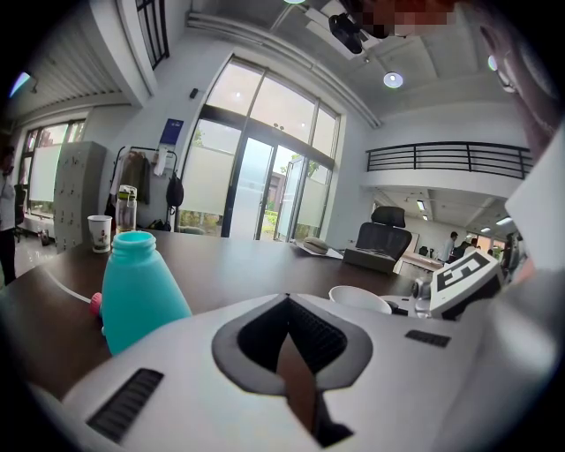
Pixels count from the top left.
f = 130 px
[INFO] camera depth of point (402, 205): 4.45m
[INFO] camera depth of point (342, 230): 3.77m
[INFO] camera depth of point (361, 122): 3.38m
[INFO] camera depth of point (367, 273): 0.47m
